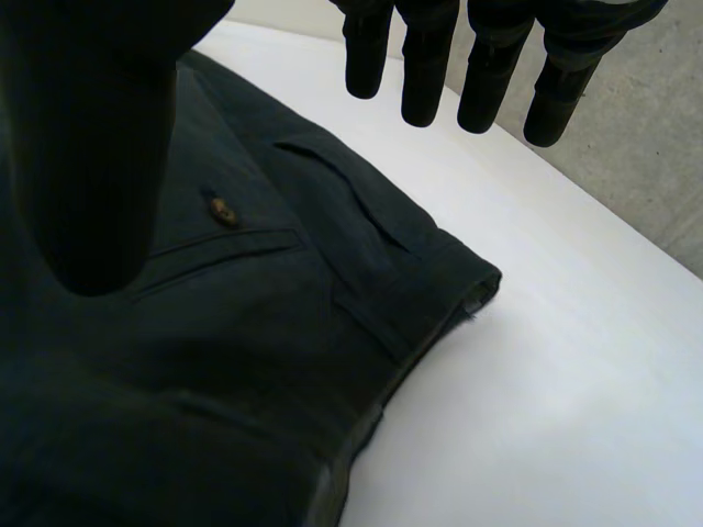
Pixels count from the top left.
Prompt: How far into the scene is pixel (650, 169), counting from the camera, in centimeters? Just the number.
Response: 55.4

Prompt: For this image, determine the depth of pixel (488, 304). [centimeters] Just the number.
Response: 32.3

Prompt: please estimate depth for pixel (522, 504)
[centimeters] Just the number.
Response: 20.7

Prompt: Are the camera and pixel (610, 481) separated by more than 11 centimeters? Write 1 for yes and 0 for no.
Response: 1

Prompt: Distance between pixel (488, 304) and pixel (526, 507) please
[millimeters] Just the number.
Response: 146

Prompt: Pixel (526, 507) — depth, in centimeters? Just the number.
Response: 20.7

